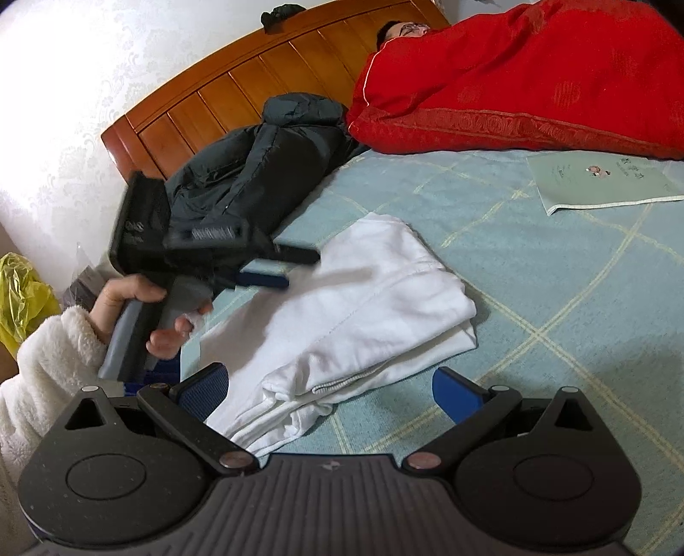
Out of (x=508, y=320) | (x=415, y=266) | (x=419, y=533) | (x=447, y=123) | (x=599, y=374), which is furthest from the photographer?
(x=447, y=123)

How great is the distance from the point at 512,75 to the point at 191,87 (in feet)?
3.158

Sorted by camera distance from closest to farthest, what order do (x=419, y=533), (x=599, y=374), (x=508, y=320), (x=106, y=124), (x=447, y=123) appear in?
(x=419, y=533), (x=599, y=374), (x=508, y=320), (x=447, y=123), (x=106, y=124)

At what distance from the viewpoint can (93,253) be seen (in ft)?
3.231

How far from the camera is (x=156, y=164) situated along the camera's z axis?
88.2 cm

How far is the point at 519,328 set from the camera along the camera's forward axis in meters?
0.212

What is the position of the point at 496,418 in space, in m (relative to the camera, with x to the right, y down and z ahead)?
(0.043, 0.032, 0.071)

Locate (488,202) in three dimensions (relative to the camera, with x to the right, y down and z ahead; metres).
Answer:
(0.197, -0.115, 0.354)

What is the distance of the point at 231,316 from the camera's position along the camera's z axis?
38.3 centimetres

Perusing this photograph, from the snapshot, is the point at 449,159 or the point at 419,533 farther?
the point at 449,159

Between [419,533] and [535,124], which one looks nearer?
[419,533]

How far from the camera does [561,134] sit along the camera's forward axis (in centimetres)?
32.2

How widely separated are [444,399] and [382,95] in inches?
28.55

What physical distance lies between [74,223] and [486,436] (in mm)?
1370

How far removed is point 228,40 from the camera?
0.832 meters

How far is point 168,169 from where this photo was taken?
2.952 ft

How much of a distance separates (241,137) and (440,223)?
0.537 m

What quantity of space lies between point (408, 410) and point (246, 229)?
178 mm

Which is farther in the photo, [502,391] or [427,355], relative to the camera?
[427,355]

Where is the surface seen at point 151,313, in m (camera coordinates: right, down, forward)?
(-0.157, 0.017, 0.246)

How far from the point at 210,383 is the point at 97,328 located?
0.680 feet

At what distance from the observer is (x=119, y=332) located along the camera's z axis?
23.6cm

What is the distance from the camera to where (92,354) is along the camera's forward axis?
0.224 m
